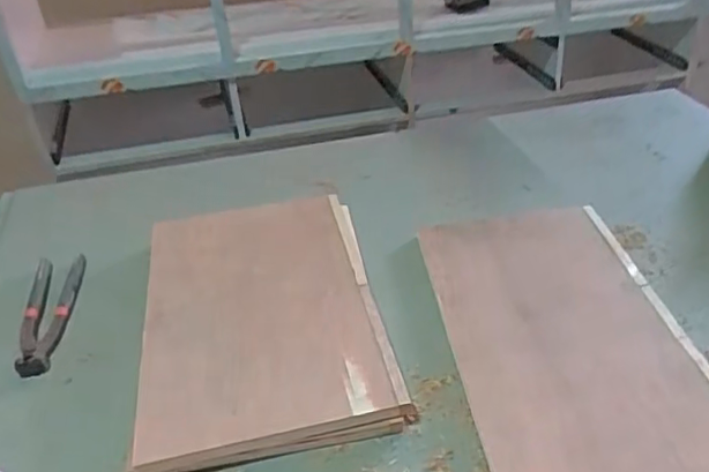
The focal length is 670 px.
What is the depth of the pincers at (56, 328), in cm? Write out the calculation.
Opposite edges: (77, 255), (41, 374)
True span ≈ 14.9 cm
Span in the image = sqrt((77 - 41)^2 + (374 - 255)^2) = 124 px
Distance from the camera = focal length * true span / span in the image = 670 * 14.9 / 124 = 80.5 cm
